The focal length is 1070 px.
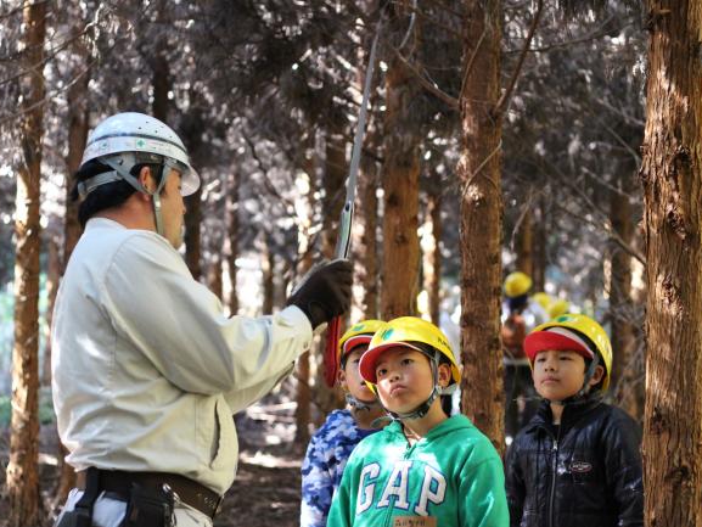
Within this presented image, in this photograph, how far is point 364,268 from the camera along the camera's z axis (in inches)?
400

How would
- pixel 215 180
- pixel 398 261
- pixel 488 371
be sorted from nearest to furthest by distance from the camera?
pixel 488 371 → pixel 398 261 → pixel 215 180

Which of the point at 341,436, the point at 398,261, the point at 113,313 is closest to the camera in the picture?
the point at 113,313

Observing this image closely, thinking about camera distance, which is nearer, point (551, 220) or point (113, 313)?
point (113, 313)

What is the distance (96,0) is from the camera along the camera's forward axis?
9786 millimetres

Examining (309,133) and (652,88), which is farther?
(309,133)

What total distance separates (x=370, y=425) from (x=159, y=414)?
1.96 m

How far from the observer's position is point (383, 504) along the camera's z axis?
4.12m

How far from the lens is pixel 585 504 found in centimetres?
471

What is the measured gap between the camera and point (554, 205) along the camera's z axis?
1122 cm

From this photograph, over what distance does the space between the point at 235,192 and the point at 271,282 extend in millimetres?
4131

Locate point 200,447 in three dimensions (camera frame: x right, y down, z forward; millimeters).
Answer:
(-481, 586, 3399)

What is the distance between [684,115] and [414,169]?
558cm

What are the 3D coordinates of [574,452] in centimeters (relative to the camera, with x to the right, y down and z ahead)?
(101, 85, 481)

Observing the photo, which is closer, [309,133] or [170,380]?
[170,380]

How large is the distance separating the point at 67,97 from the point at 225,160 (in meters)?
3.64

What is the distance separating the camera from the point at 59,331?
136 inches

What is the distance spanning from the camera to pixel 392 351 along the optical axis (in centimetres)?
437

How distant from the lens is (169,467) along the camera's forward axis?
10.9 ft

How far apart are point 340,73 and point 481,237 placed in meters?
4.47

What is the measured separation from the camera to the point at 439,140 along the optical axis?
1105 cm

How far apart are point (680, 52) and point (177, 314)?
2.02m

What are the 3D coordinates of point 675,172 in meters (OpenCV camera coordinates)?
(1.16, -0.32, 3.79)
